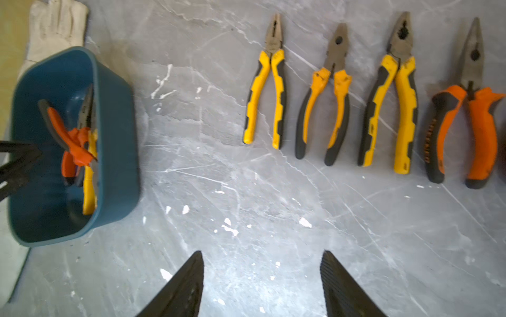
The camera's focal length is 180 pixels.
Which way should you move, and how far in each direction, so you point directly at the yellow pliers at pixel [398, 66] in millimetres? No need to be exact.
159 millimetres right, 85 millimetres up.

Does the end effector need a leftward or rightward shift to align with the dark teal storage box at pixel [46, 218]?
Left.

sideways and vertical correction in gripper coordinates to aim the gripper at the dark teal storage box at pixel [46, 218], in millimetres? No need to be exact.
315 millimetres left, 102 millimetres down.

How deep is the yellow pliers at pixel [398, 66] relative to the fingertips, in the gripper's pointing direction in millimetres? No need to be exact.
Approximately 166 millimetres.

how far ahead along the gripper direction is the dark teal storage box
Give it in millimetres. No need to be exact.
Approximately 134 millimetres.

